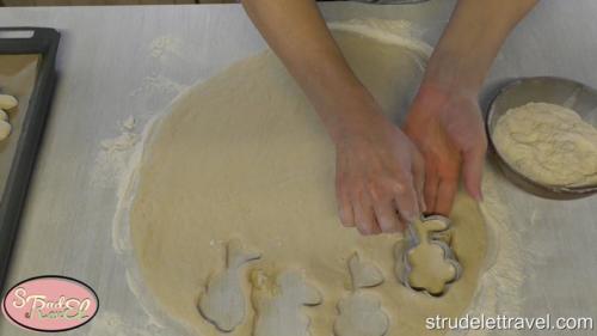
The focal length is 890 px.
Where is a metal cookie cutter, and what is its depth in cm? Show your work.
Position in the image: (430, 239)
Edges: (426, 217), (434, 295)
Apparent size = sqrt((434 - 426)**2 + (295 - 217)**2) = 78 px
Actual size ~ 9.3 cm
Distance from the camera = focal length * actual size / apparent size = 890 * 9.3 / 78 = 106.1 cm
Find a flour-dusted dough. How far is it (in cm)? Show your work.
Position in the image: (276, 193)
Edges: (140, 169), (484, 228)
Apparent size = sqrt((484 - 140)**2 + (228 - 169)**2) = 349 px
Actual size ~ 42.9 cm
Distance from the camera = focal length * actual size / apparent size = 890 * 42.9 / 349 = 109.4 cm
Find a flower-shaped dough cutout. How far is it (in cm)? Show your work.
Position in the image: (430, 260)
Edges: (429, 219), (432, 294)
Apparent size = sqrt((432 - 429)**2 + (294 - 219)**2) = 75 px
Actual size ~ 8.7 cm
Distance from the camera = focal length * actual size / apparent size = 890 * 8.7 / 75 = 103.2 cm
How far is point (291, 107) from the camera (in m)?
1.169
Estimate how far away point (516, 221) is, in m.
1.068
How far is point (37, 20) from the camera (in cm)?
127.7
